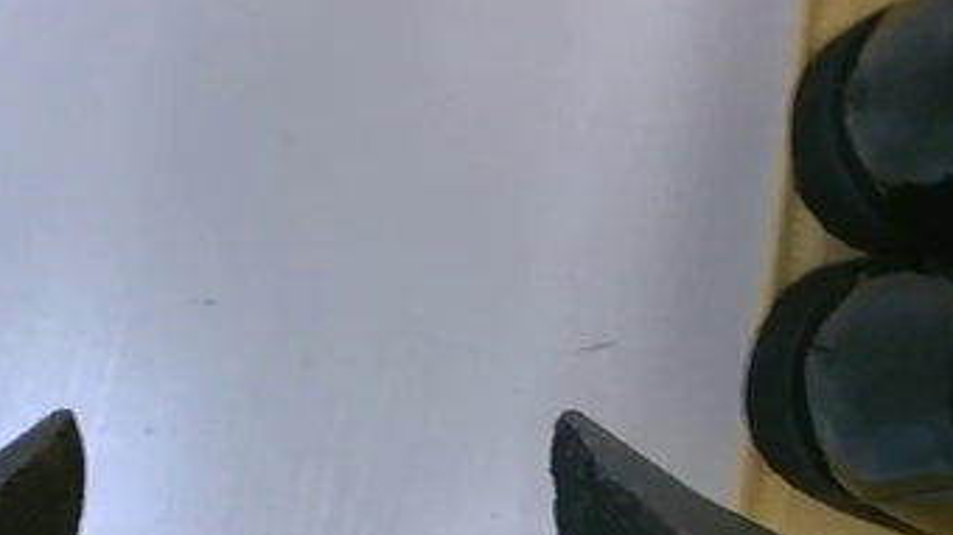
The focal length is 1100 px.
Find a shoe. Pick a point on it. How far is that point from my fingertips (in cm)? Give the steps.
Where the fingertips would meet: pixel (314, 441), depth ≈ 14.9 cm
Shoe: pixel (898, 382), depth ≈ 25.1 cm
Ahead = object depth − fingertip depth = 25.1 − 14.9 = 10.2 cm
Right of the fingertips ≈ 13.4 cm
Down from the fingertips ≈ 0.1 cm
Total distance = √(ahead² + right² + down²) = √(10.2² + 13.4² + 0.1²) = 16.8 cm
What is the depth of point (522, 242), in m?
0.338
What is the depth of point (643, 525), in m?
0.106
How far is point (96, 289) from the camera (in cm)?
34.7
